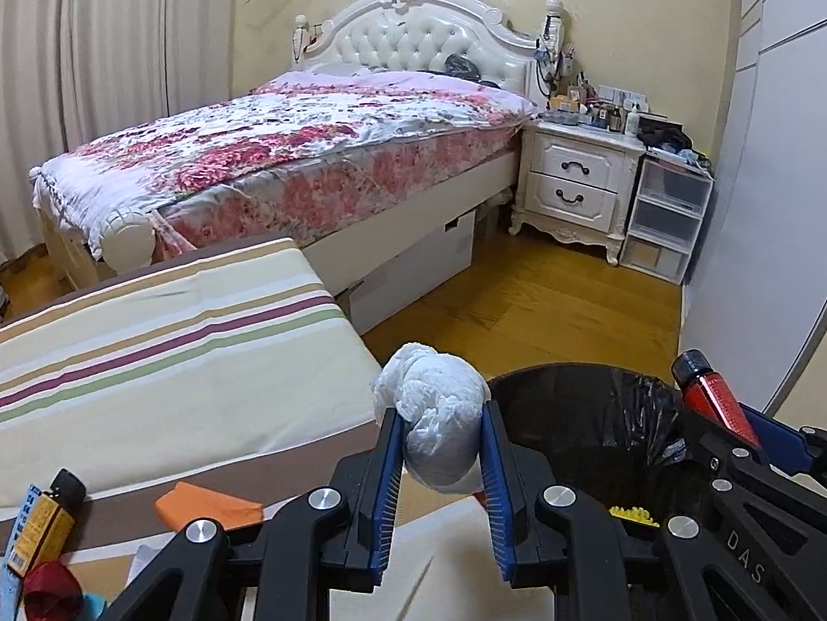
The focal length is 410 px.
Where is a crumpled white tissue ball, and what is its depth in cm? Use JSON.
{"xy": [434, 421], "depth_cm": 10.9}
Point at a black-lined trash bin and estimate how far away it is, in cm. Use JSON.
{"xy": [575, 411], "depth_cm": 34.9}
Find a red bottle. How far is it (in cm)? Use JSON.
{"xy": [712, 398], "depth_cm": 15.3}
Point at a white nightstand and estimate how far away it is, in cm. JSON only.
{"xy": [581, 184], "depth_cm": 163.1}
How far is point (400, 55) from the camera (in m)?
2.06
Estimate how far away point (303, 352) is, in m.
0.25
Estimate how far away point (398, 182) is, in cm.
106.3
